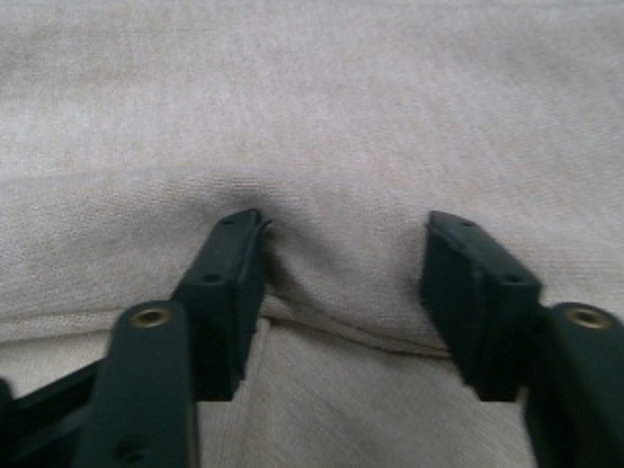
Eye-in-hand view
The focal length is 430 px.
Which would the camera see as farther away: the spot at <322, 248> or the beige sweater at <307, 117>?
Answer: beige sweater at <307, 117>
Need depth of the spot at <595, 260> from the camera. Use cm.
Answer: 11.7
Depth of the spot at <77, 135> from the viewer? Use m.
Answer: 0.158
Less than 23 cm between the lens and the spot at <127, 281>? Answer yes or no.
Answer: Yes.
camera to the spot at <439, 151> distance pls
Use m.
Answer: 0.153
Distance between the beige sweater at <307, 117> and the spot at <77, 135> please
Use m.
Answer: 0.087
